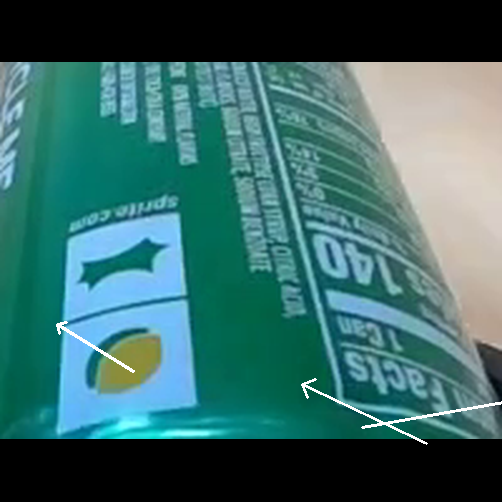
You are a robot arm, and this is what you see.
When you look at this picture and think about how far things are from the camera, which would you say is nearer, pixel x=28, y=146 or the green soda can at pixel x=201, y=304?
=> the green soda can at pixel x=201, y=304
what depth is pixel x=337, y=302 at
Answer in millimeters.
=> around 70 millimeters
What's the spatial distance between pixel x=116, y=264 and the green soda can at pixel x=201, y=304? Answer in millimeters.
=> around 9 millimeters
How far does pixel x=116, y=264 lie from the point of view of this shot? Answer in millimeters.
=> around 71 millimeters
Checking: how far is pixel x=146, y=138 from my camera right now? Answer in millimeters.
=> around 83 millimeters
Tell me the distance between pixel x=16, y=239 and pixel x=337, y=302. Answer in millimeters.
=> around 32 millimeters
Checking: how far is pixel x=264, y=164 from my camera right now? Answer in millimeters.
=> around 81 millimeters
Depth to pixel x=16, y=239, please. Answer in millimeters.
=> around 79 millimeters
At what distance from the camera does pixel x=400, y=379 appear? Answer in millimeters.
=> around 67 millimeters
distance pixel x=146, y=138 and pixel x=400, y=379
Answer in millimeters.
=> around 35 millimeters
